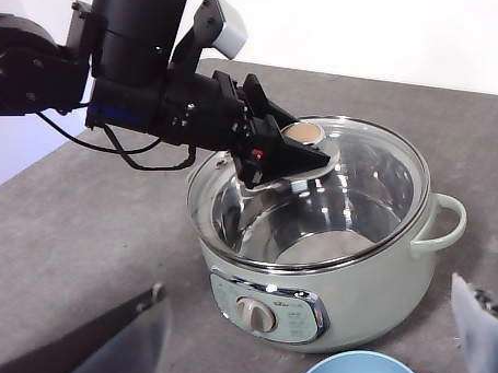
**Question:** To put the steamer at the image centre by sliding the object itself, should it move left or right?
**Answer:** left

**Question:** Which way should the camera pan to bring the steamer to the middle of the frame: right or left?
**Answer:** right

